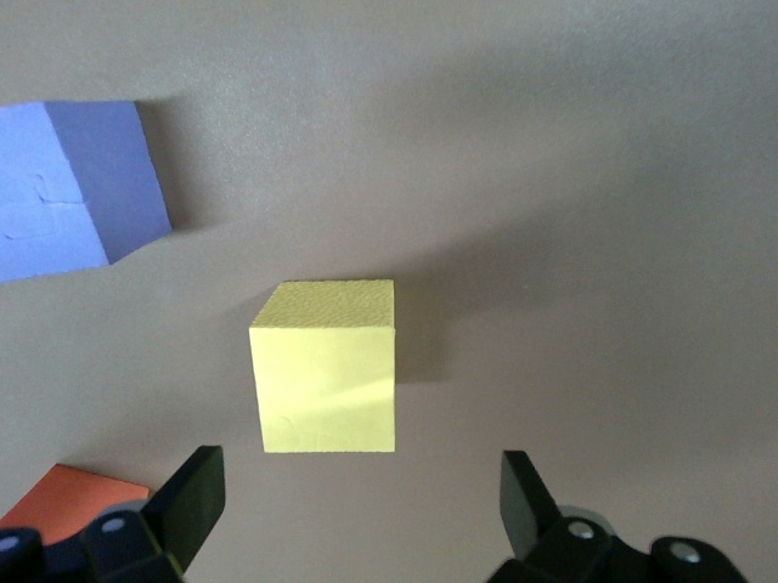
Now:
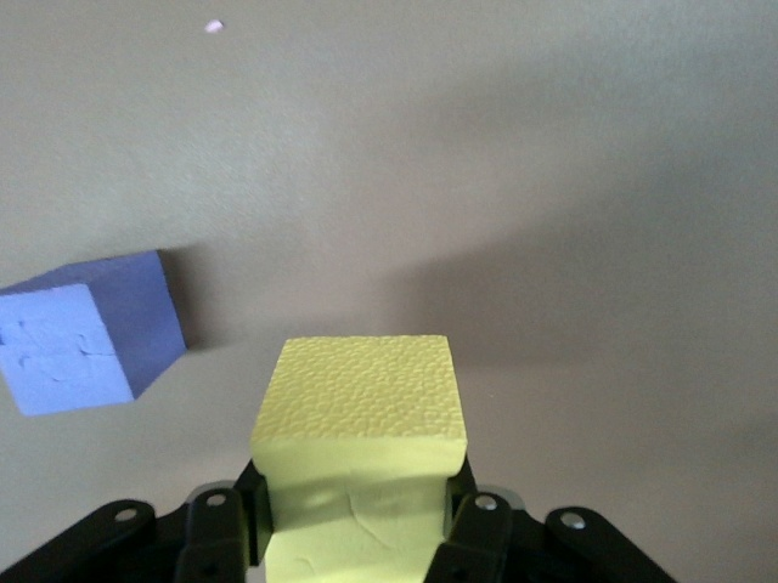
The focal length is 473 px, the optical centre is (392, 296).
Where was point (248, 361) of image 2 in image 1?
[245, 244]
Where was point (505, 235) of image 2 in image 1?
[550, 86]
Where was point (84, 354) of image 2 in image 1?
[44, 201]
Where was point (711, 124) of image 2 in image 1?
out of view
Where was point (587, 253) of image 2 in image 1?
[644, 111]
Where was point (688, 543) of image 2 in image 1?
[725, 457]
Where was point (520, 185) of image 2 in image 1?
[573, 22]
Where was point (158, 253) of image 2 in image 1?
[136, 105]
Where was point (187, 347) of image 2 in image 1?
[172, 226]
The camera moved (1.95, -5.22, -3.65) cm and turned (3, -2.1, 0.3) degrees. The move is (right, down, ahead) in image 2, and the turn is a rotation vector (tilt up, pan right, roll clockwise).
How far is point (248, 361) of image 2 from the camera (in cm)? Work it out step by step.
Same point in image 1: (245, 244)
Lens distortion: small
Without the rotation = (245, 244) rotated by (-3, 2.1, -0.3) degrees = (264, 270)
Disparity in y = 270 - 361 = -91 px
Pixels from centre = 270 - 296 = -26 px
Depth = (focal length * move down - pixels from centre * move ahead) / disparity = (473 * (-5.22) - (-26) * (-3.65)) / (-91) = (-2469.06 - 94.9) / (-91) = -2563.96 / (-91) = 28.2 cm
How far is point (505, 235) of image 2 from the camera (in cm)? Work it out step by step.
Same point in image 1: (550, 86)
Lens distortion: small
Without the rotation = (550, 86) rotated by (-3, 2.1, -0.3) degrees = (565, 112)
Disparity in y = 112 - 235 = -123 px
Pixels from centre = 112 - 296 = -184 px
Depth = (focal length * move down - pixels from centre * move ahead) / disparity = (473 * (-5.22) - (-184) * (-3.65)) / (-123) = (-2469.06 - 671.6) / (-123) = -3140.66 / (-123) = 25.5 cm
